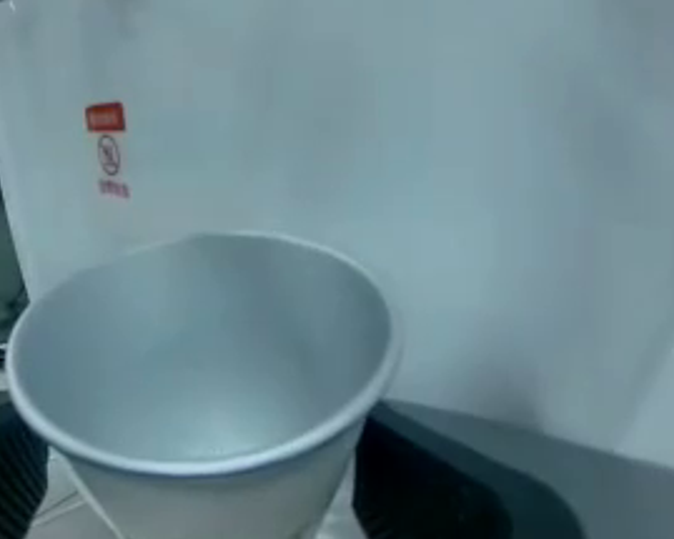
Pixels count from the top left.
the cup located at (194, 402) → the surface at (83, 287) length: 4 cm
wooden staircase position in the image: not in frame
